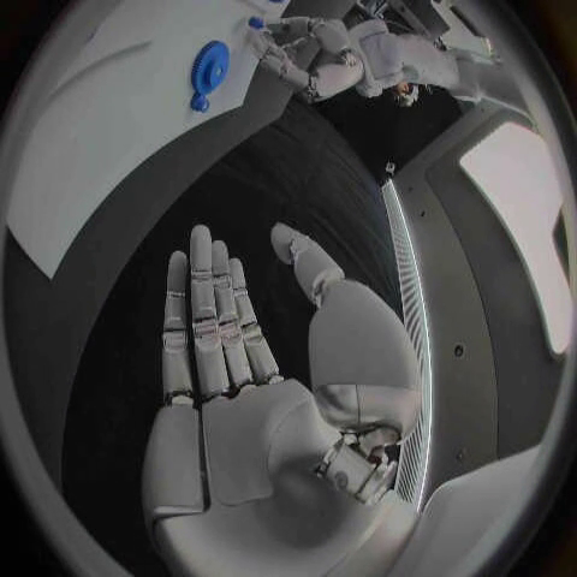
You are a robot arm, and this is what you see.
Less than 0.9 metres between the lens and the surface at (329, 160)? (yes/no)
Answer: no
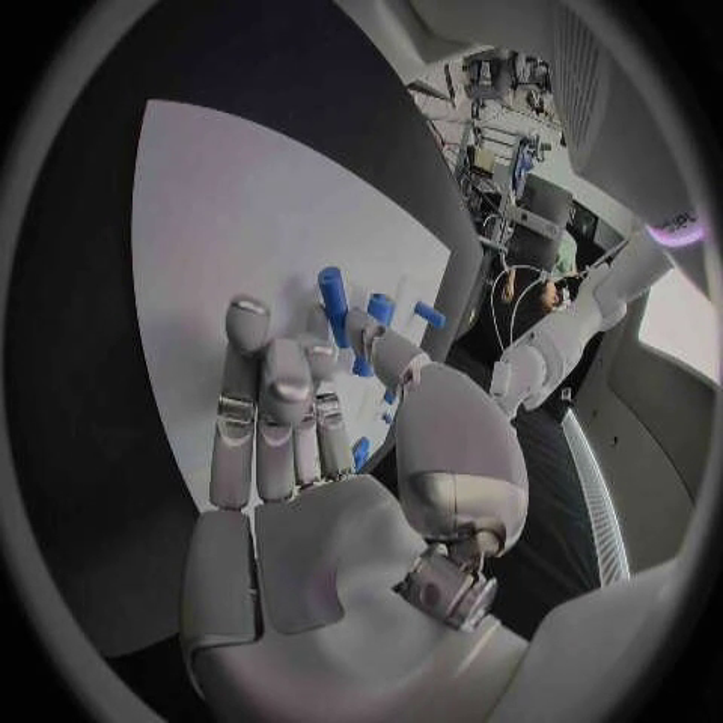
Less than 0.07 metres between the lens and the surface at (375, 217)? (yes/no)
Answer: no
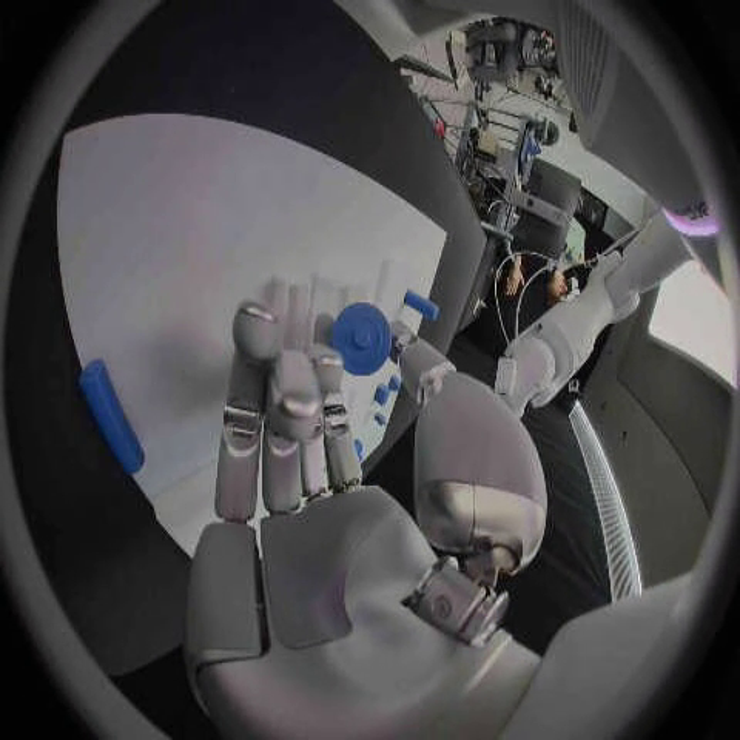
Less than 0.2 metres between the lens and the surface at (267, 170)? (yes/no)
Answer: yes
